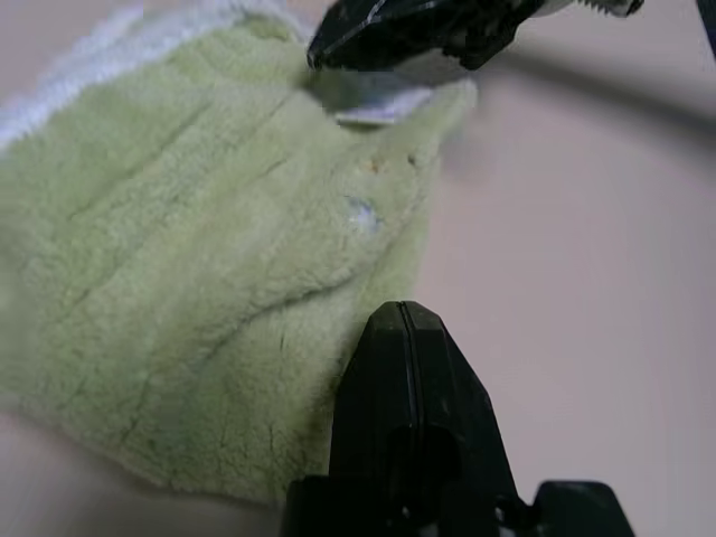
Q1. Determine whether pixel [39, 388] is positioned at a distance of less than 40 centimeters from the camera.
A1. Yes

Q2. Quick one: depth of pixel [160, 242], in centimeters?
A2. 17.9 centimeters

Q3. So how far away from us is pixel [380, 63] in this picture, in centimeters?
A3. 17.0 centimeters

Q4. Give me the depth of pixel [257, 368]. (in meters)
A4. 0.157 meters

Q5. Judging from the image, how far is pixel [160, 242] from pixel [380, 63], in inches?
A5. 4.5 inches

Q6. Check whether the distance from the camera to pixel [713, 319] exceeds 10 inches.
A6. No

